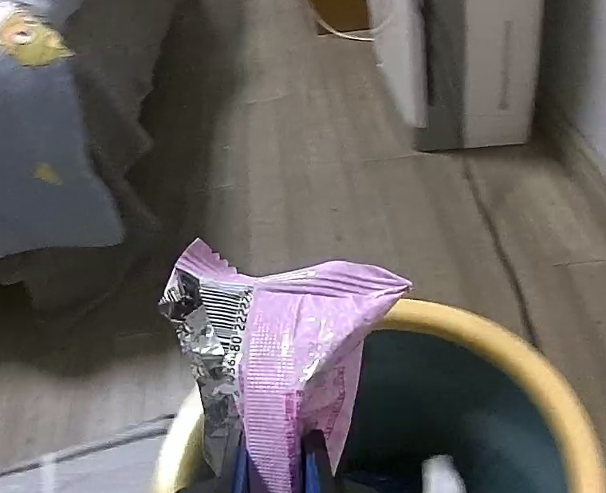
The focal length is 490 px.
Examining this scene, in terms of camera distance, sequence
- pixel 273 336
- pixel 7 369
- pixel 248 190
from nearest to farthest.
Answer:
pixel 273 336 < pixel 7 369 < pixel 248 190

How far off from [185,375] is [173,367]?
0.078 ft

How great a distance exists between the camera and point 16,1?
1.567ft

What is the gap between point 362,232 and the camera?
0.749 m

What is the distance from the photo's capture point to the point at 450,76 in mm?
762

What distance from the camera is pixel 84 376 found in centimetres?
63.3

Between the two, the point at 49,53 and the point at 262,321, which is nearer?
the point at 262,321

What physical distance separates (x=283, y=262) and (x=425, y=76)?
38.8 cm

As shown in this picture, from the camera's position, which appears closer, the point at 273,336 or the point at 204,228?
the point at 273,336

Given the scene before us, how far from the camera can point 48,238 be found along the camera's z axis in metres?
0.557

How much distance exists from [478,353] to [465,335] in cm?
1.5

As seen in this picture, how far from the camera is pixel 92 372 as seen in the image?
2.094 ft

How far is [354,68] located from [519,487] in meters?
1.054

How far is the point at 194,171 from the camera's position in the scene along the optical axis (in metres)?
0.932

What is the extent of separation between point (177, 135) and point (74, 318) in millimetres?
504

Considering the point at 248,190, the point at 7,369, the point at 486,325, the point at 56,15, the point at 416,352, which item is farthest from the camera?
the point at 248,190

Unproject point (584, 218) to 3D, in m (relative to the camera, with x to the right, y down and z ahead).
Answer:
(0.459, -0.062, 0.709)

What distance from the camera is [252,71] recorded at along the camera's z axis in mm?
1222

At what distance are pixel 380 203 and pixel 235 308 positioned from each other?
69.1 centimetres

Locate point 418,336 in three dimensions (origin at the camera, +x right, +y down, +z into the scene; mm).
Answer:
(77, 58, 315)

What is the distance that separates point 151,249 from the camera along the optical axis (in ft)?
2.611

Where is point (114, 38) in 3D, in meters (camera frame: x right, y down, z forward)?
(-0.352, -0.416, 0.843)

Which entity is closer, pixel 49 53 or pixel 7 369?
pixel 49 53
